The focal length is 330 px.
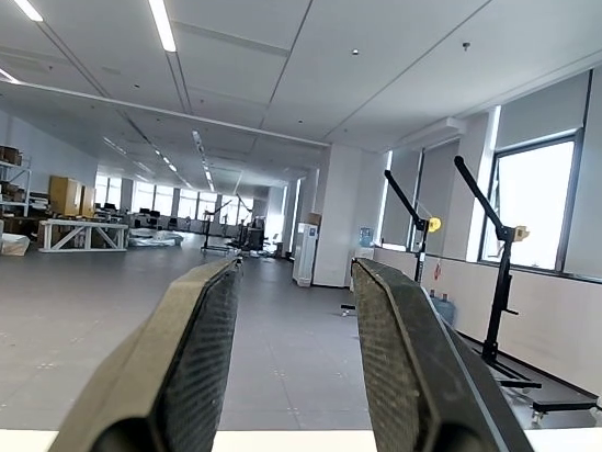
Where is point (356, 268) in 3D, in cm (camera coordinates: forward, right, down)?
(9.4, 1.6, 1.2)

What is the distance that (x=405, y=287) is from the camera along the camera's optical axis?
73 mm

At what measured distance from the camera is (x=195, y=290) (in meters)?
0.072

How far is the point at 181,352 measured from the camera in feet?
0.199

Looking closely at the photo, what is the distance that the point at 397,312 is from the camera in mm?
67

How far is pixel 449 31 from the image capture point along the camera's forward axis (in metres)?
2.701

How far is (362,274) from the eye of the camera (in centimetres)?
8.8

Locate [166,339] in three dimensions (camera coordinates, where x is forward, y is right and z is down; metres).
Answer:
(0.062, -0.025, 0.021)

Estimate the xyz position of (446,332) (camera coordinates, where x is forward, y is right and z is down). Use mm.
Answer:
(64, 28, 21)

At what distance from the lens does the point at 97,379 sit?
0.196 feet

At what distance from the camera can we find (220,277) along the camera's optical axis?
7.9 centimetres

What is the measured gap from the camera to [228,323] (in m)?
0.085
